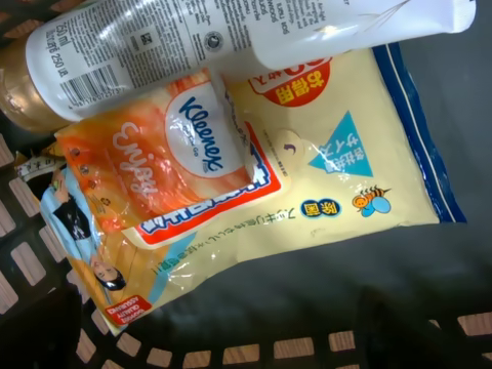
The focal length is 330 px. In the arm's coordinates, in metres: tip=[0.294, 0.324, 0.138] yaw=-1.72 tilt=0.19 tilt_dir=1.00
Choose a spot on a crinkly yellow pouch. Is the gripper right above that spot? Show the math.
Crinkly yellow pouch: at (345, 175)
Going straight down, the gripper lands at: (239, 192)
Offset right in the image ~ 0.051 m
Offset up in the image ~ 0.013 m
Image right, in the arm's axes = (cos(yaw), sin(yaw)) = (cos(-1.72), sin(-1.72)) = (-0.149, -0.989)
Image up, in the arm's axes = (-sin(yaw), cos(yaw)) = (0.989, -0.149)
Move = offset right * image right + offset up * image up = 0.051 * (-0.149, -0.989) + 0.013 * (0.989, -0.149) = (0.005, -0.052) m
New position = tip + move = (0.294, 0.324) + (0.005, -0.052) = (0.299, 0.272) m
Distance to move = sqrt(0.005**2 + (-0.052)**2) = 0.052 m
Lined up (within 0.02 m)? 0.052 >= 0.02, so no
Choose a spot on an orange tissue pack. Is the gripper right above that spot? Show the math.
Orange tissue pack: at (170, 154)
Going straight down, the gripper lands at: (239, 192)
Offset right in the image ~ -0.026 m
Offset up in the image ~ 0.029 m
Image right, in the arm's axes = (cos(yaw), sin(yaw)) = (cos(-1.72), sin(-1.72)) = (-0.149, -0.989)
Image up, in the arm's axes = (-sin(yaw), cos(yaw)) = (0.989, -0.149)
Move = offset right * image right + offset up * image up = -0.026 * (-0.149, -0.989) + 0.029 * (0.989, -0.149) = (0.033, 0.021) m
New position = tip + move = (0.294, 0.324) + (0.033, 0.021) = (0.327, 0.345) m
Distance to move = sqrt(0.033**2 + 0.021**2) = 0.039 m
Lined up (within 0.02 m)? 0.039 >= 0.02, so no
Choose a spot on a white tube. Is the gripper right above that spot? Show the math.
White tube: at (345, 25)
Going straight down, the gripper lands at: (239, 192)
Offset right in the image ~ 0.042 m
Offset up in the image ~ 0.078 m
Image right, in the arm's axes = (cos(yaw), sin(yaw)) = (cos(-1.72), sin(-1.72)) = (-0.149, -0.989)
Image up, in the arm's axes = (-sin(yaw), cos(yaw)) = (0.989, -0.149)
Move = offset right * image right + offset up * image up = 0.042 * (-0.149, -0.989) + 0.078 * (0.989, -0.149) = (0.071, -0.053) m
New position = tip + move = (0.294, 0.324) + (0.071, -0.053) = (0.365, 0.271) m
Distance to move = sqrt(0.071**2 + (-0.053)**2) = 0.089 m
Lined up (within 0.02 m)? 0.089 >= 0.02, so no
